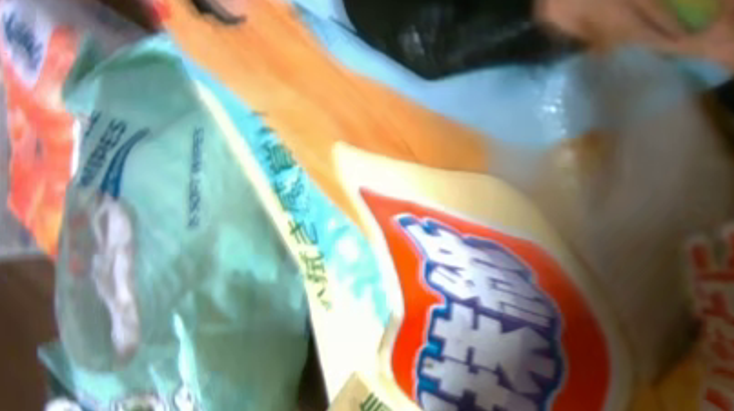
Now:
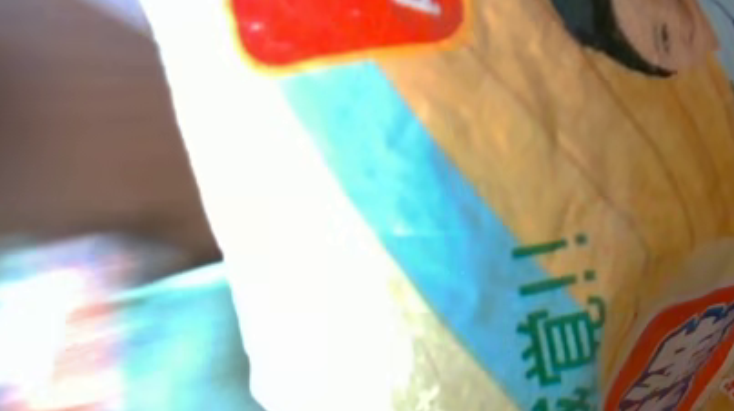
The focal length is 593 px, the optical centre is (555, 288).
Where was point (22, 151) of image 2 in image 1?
out of view
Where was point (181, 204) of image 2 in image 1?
out of view
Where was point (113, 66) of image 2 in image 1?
out of view
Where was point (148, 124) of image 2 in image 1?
out of view
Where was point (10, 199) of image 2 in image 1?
out of view
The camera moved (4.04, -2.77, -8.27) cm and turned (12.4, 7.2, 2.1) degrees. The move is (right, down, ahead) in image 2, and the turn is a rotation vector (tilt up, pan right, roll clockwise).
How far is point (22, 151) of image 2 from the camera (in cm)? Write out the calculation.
Same point in image 1: out of view, so can't triangulate
Estimated depth ≈ 29.2 cm
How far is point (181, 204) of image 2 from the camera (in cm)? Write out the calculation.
Same point in image 1: out of view, so can't triangulate
Estimated depth ≈ 24.5 cm
